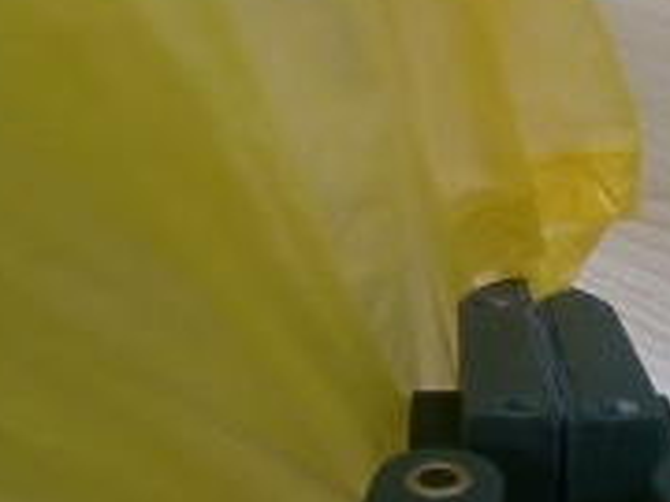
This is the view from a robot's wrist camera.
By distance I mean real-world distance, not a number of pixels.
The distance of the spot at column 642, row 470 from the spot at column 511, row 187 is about 8.2 cm.
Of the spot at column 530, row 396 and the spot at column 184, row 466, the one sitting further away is the spot at column 184, row 466.
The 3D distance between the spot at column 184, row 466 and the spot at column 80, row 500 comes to 2.0 cm.
